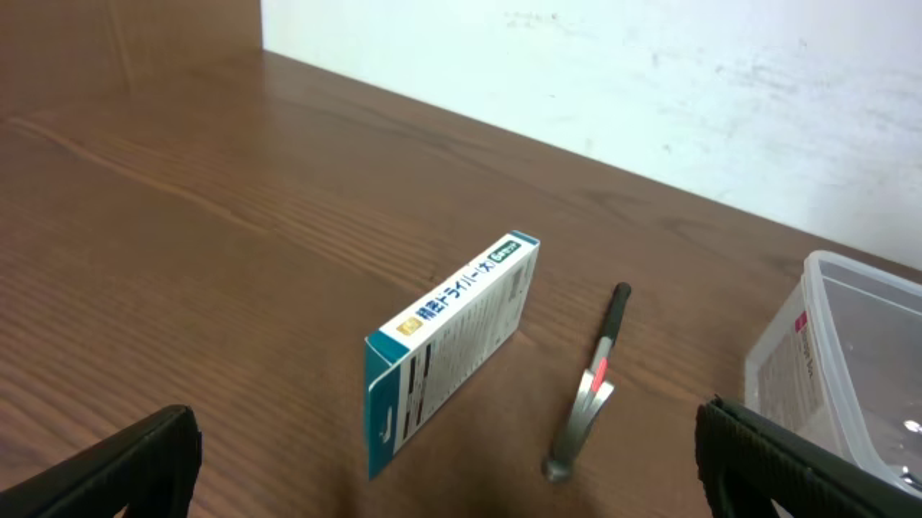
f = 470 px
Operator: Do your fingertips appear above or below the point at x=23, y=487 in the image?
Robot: In the image, the fingertips are above the point at x=23, y=487.
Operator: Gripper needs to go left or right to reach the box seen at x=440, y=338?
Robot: Left, judging by the image.
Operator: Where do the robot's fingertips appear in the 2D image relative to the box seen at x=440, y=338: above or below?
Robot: The robot's fingertips appear below the box seen at x=440, y=338 in the 2D image.
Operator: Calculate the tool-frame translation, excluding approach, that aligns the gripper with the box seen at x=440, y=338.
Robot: Move the gripper 1.1 centimeters to the left and 6.2 centimeters down.
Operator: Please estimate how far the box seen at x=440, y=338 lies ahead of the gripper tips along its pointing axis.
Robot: 11.6 centimeters from the fingertips.
